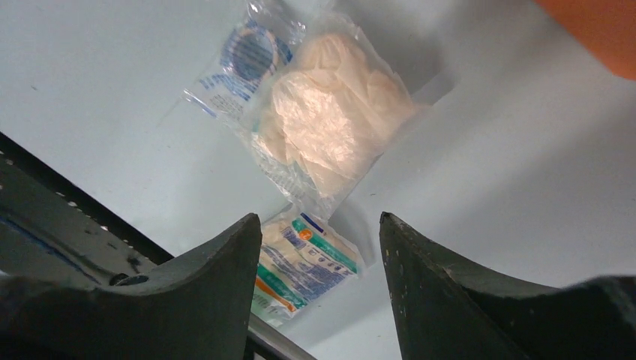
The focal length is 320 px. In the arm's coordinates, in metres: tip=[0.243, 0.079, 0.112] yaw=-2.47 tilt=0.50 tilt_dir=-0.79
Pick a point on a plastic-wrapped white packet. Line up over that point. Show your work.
Plastic-wrapped white packet: at (307, 262)
Spot straight below the gripper: (327, 158)
Error right in the image ≈ -0.016 m
Error up in the image ≈ -0.092 m
Image right, in the arm's axes = (cos(yaw), sin(yaw)) = (cos(-2.47), sin(-2.47)) = (-0.783, -0.622)
Image up, in the arm's axes = (-sin(yaw), cos(yaw)) = (0.622, -0.783)
Move = error right · image right + error up · image up = -0.016 · (-0.783, -0.622) + (-0.092) · (0.622, -0.783) = (-0.045, 0.082) m
Goal = tip + move = (0.243, 0.079) + (-0.045, 0.082) = (0.198, 0.161) m
Distance to move = √((-0.045)² + 0.082²) = 0.094 m
Already lined up (within 0.02 m)? 0.094 ≥ 0.02, so no
